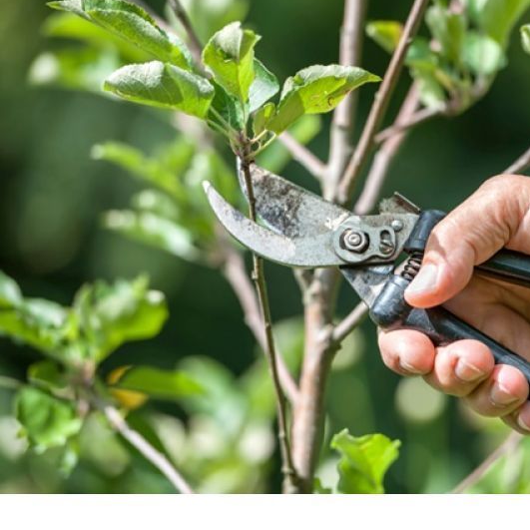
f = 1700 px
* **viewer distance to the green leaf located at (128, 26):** 67 cm.
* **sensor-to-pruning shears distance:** 77 cm.
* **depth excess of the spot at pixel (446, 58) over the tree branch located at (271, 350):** 13 cm.
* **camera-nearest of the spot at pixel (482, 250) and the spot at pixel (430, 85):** The spot at pixel (482, 250).
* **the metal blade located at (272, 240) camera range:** 74 cm.
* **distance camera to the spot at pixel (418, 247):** 76 cm.
